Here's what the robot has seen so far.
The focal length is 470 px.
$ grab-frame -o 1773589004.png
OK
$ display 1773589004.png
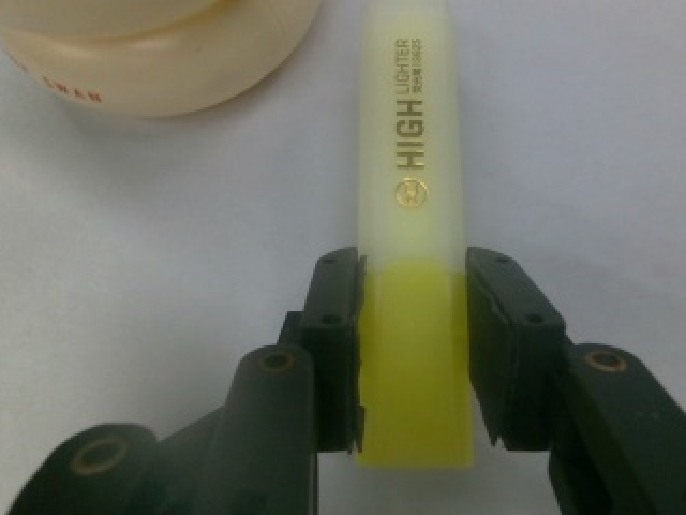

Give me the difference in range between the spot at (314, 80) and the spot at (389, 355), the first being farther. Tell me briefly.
7.2 cm farther.
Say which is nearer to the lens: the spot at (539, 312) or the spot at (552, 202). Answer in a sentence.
Pretty sure it's the spot at (539, 312).
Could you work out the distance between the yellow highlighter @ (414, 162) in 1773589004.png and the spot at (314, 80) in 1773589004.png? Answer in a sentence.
It comes to 7.6 cm.
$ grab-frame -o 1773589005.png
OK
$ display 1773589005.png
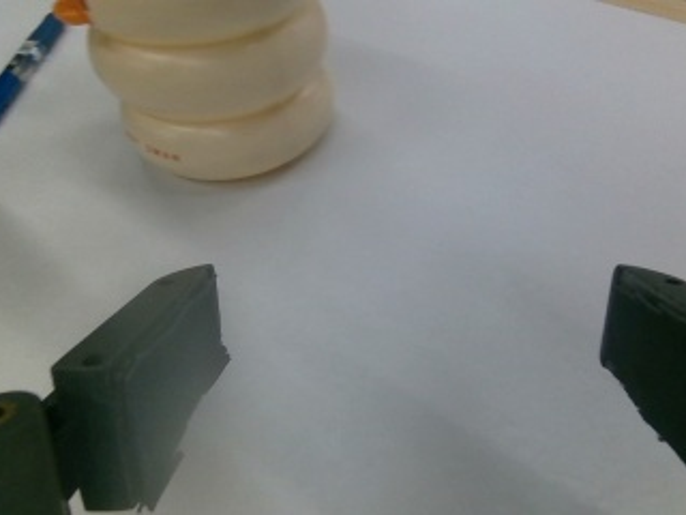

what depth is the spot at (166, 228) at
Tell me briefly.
Somewhere near 20.6 cm.
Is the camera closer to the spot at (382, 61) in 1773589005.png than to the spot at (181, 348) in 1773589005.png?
Nope
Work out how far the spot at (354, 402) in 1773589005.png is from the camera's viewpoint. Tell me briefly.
Depth: 15.0 cm.
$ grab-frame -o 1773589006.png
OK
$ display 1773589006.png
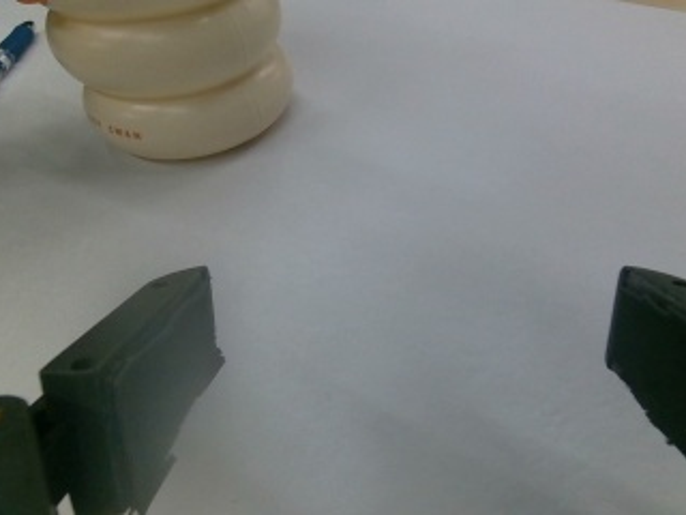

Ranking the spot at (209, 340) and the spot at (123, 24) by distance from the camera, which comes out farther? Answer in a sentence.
The spot at (123, 24) lies farther out.
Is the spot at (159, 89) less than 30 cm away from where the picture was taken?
Yep
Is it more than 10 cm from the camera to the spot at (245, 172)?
Yep
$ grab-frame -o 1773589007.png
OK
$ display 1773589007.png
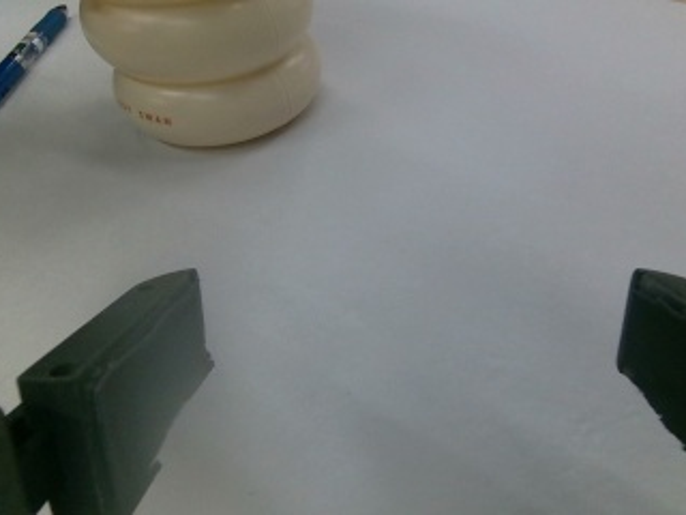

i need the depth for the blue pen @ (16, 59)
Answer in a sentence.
I'd say 29.7 cm.
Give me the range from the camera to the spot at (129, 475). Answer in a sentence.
I'd estimate 6.9 cm.
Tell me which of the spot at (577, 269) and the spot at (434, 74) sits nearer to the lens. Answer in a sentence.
The spot at (577, 269) is closer to the camera.
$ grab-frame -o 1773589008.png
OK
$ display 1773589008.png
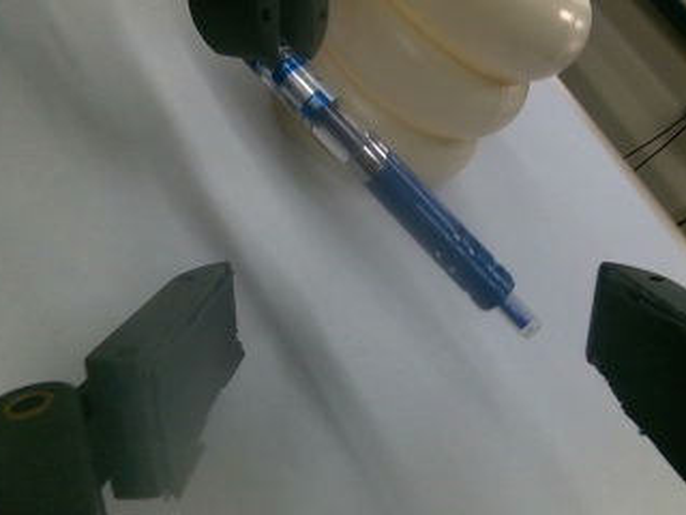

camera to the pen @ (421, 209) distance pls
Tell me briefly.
Approximately 11.4 cm.
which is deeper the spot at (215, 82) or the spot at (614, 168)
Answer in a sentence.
The spot at (614, 168) is farther.
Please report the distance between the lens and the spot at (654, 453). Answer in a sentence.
It's 20.7 cm away.
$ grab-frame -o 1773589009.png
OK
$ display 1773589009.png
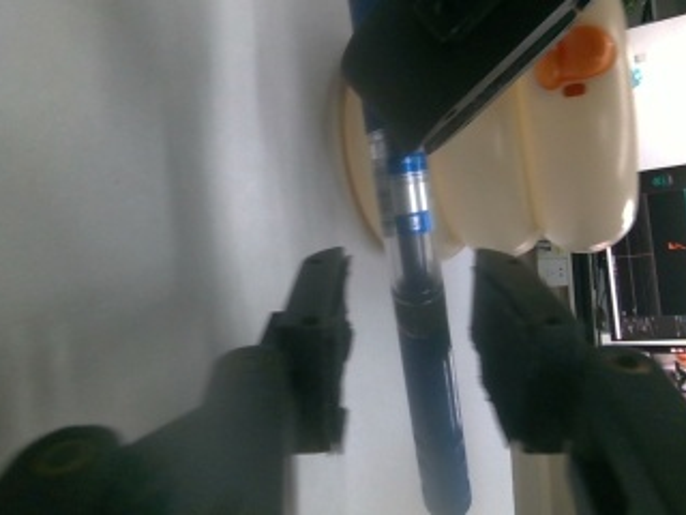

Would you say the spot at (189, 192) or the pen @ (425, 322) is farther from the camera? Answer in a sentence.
It's the spot at (189, 192).
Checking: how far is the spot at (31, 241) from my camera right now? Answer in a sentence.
The depth is 8.1 cm.
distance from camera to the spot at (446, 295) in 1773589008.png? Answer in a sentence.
It's about 19.4 cm away.
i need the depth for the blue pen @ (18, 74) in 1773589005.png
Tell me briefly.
28.7 cm, roughly.
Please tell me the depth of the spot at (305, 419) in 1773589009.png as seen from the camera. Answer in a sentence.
It's 7.5 cm away.
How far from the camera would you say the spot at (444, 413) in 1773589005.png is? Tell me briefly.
14.6 cm.
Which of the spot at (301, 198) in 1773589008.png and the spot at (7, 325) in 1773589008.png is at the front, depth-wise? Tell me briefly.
The spot at (7, 325) in 1773589008.png, it seems.
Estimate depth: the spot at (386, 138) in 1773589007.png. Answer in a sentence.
The camera is 22.2 cm from the spot at (386, 138) in 1773589007.png.
